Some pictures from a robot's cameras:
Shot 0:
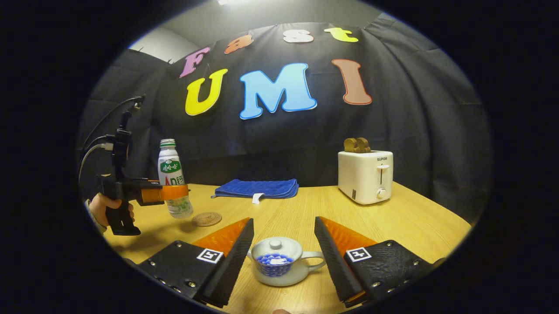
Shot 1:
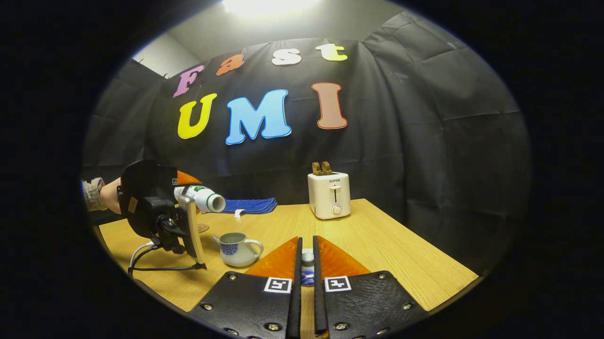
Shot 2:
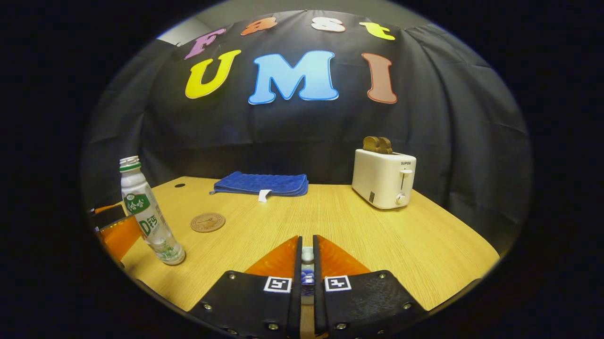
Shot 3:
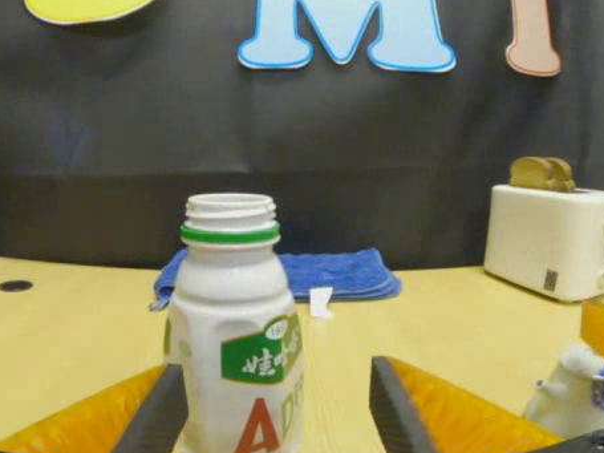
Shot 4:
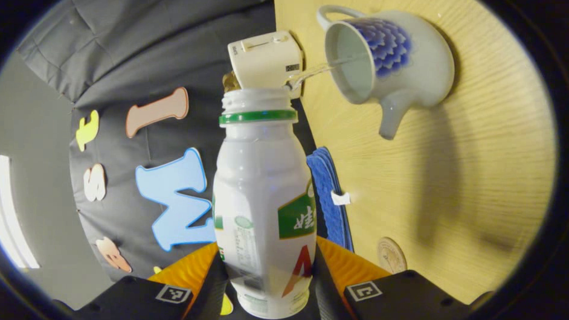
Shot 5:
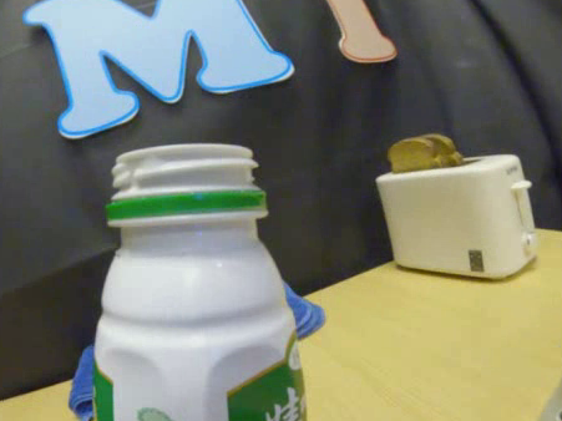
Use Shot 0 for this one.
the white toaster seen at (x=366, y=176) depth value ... 323 mm
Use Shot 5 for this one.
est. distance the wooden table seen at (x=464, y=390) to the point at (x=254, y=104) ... 540 mm
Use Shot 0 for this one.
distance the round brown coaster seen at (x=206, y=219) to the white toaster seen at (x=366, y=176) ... 450 mm
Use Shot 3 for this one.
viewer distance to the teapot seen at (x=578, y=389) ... 216 mm
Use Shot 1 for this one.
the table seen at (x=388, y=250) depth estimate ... 232 mm
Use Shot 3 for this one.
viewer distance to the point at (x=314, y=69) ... 671 mm
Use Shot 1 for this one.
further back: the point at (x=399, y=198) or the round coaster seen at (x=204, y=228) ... the point at (x=399, y=198)
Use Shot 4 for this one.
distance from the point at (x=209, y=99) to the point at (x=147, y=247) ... 734 mm
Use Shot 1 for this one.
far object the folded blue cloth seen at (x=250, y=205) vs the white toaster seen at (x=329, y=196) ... the folded blue cloth
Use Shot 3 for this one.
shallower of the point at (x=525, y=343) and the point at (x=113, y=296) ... the point at (x=525, y=343)
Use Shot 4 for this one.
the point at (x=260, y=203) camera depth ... 83 mm
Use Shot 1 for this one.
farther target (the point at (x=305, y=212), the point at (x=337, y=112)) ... the point at (x=337, y=112)
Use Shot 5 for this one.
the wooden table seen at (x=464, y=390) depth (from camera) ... 281 mm
